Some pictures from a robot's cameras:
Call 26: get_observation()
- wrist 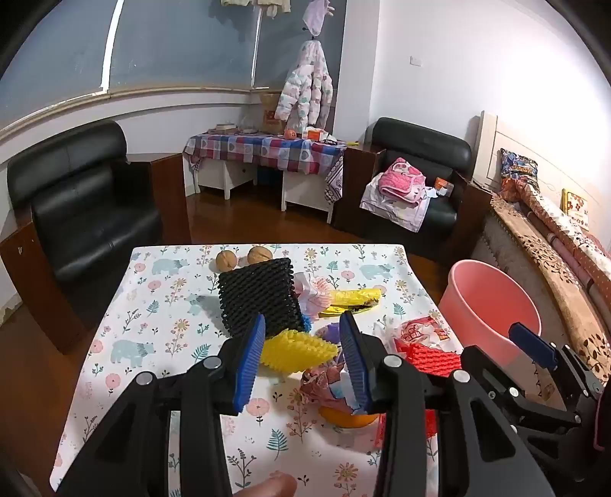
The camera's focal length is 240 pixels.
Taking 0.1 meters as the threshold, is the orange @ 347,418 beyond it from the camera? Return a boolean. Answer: True
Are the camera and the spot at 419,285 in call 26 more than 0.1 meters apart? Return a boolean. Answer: True
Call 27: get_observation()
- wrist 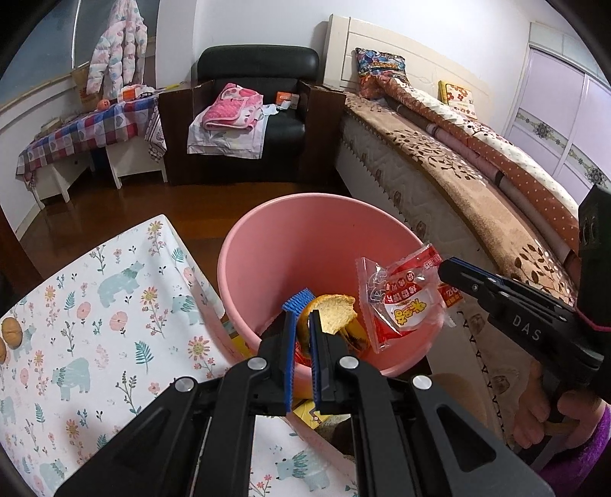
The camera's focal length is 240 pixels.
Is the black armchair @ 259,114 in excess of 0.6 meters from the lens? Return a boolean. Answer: True
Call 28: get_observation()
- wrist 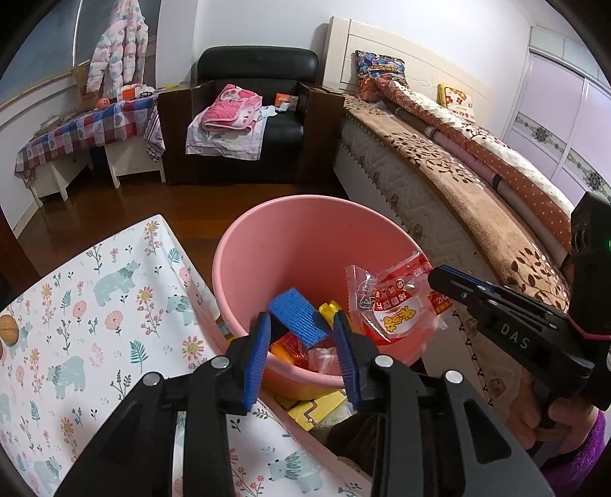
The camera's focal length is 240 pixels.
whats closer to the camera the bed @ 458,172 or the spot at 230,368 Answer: The spot at 230,368.
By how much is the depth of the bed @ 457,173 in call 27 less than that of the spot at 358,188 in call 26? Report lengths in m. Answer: 0.778 meters.
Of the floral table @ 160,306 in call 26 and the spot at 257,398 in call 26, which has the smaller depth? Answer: The spot at 257,398 in call 26.
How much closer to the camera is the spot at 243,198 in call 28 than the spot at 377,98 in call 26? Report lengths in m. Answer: 0.415 meters.
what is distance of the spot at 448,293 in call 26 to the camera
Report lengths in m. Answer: 0.329 meters.
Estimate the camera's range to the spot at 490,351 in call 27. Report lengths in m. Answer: 0.352 meters.
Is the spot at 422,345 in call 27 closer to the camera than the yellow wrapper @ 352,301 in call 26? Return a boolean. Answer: True
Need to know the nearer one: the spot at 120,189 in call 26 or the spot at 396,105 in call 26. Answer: The spot at 120,189 in call 26.
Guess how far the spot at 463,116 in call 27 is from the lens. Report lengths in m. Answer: 0.654 meters.
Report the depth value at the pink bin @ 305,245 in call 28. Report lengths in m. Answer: 0.320 meters.
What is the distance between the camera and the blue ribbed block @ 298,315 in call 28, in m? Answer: 0.320 meters.
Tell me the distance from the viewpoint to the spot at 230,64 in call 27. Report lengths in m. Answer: 1.030 meters.
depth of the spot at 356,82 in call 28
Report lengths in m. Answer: 1.274 meters.
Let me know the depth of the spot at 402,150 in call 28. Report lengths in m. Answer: 0.626 meters.
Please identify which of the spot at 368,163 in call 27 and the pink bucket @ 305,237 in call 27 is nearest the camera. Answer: The pink bucket @ 305,237 in call 27.
